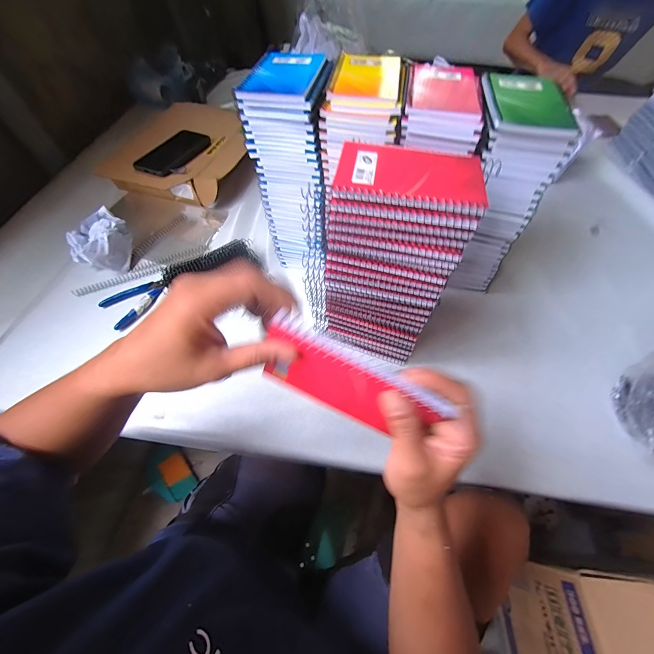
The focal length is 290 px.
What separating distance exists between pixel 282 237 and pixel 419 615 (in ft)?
1.652

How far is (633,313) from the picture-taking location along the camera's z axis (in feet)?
1.589

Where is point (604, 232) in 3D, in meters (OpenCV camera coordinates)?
(0.604, -0.205, 0.637)

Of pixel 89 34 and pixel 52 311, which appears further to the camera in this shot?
pixel 89 34

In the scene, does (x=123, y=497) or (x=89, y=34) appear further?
(x=123, y=497)

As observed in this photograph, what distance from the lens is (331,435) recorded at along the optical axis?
0.401 metres

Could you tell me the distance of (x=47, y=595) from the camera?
16.3cm

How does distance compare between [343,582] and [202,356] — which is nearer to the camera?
[202,356]

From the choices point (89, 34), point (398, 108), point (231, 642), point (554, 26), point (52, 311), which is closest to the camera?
point (231, 642)

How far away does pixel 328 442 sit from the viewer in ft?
1.304

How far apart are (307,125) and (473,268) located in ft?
1.117

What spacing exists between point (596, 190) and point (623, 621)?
2.826 ft

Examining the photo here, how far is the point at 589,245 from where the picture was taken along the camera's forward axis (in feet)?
1.970

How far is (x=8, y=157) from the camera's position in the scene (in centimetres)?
69.4

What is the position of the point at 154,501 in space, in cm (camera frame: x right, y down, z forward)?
(-64.3, 65.0, 108.9)

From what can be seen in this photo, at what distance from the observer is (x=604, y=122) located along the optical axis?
859mm

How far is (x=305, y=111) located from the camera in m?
0.337

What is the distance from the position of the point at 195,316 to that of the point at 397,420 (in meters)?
0.144

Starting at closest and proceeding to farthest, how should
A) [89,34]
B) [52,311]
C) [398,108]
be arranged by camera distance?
[398,108] → [52,311] → [89,34]

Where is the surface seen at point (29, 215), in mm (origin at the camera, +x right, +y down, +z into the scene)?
(-637, -239, 627)

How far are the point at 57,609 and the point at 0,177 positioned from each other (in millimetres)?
968

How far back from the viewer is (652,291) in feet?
1.729

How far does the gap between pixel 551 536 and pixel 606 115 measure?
1187 millimetres
